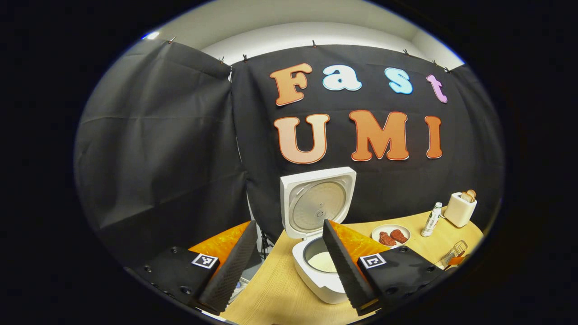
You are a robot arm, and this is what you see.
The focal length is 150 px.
Distance of the point at <254, 144> from the lens?
(A) 162.4 cm
(B) 89.3 cm
(C) 295.3 cm
(B) 89.3 cm
Tell me the distance between the camera and the point at <244, 183>.
(A) 92.9 cm
(B) 61.8 cm
(A) 92.9 cm
34 cm — is the point at <378, 69> closer than that to the camera?
(A) Yes
(B) No
(B) No
In the actual world, the point at <378, 69> is how far from the point at <291, 145>?
(A) 46.2 cm
(B) 26.3 cm
(C) 81.2 cm
(D) 142.8 cm
(C) 81.2 cm
